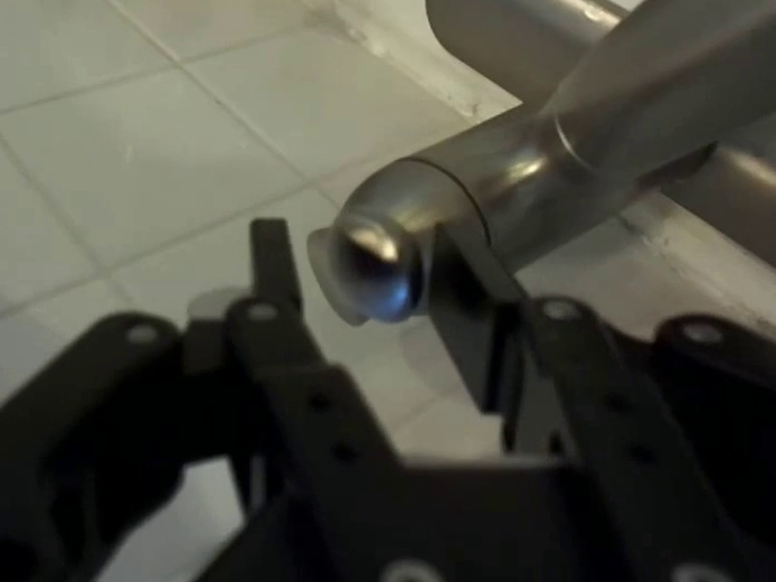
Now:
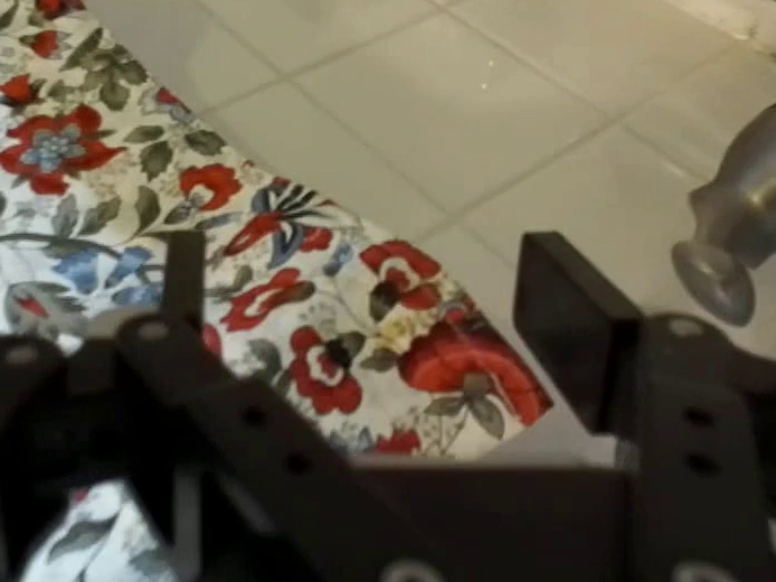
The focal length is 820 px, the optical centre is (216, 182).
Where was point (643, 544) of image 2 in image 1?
on the gripper
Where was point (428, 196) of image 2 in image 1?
[87, 247]
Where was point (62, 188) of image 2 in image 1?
out of view
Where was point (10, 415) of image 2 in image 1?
on the gripper
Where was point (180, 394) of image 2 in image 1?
on the gripper
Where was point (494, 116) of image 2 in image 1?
[189, 172]
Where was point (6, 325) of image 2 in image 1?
out of view
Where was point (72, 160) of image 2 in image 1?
out of view
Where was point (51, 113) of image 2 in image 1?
out of view
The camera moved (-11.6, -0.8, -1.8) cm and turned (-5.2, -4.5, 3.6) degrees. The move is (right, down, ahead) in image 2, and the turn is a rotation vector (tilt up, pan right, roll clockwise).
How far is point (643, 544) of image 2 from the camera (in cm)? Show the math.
Same point in image 1: it moves with the camera, so can't triangulate
Estimated depth ≈ 7.4 cm
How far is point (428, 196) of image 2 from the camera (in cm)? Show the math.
Same point in image 1: (87, 247)
Lens distortion: small
Corrected for the turn = (87, 247) rotated by (5.2, 4.5, -3.6) degrees = (155, 178)
Disparity in x = 155 - 428 = -273 px
Pixels from centre = 155 - 216 = -61 px
Depth = (focal length × move right - pixels from centre × move ahead) / disparity = (820 × (-11.6) - (-61) × (-1.8)) / (-273) = (-9512 - 109.8) / (-273) = -9621.8 / (-273) = 35.2 cm
